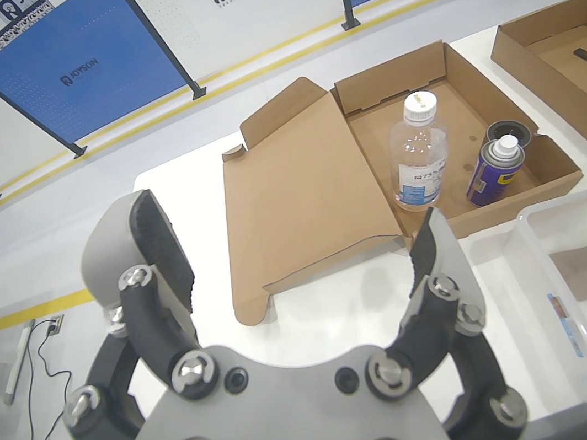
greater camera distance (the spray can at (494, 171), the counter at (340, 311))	The counter
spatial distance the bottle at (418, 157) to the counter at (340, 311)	221 millimetres
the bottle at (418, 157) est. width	61 millimetres
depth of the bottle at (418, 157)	289 millimetres
